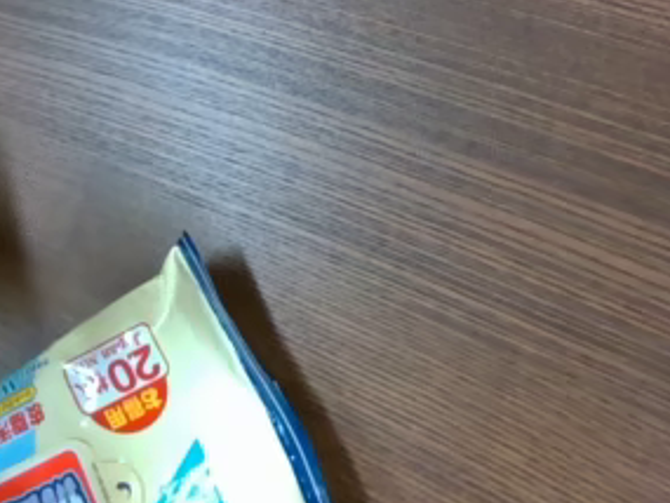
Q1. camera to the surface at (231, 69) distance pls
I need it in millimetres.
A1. Depth: 282 millimetres.

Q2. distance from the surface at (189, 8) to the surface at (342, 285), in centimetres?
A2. The distance is about 12.2 centimetres.

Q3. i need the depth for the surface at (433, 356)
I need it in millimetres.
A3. About 252 millimetres from the camera.

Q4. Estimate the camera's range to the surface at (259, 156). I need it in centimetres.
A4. I'd say 27.6 centimetres.

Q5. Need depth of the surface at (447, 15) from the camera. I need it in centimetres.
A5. Roughly 26.0 centimetres.

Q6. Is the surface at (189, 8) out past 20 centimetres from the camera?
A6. yep

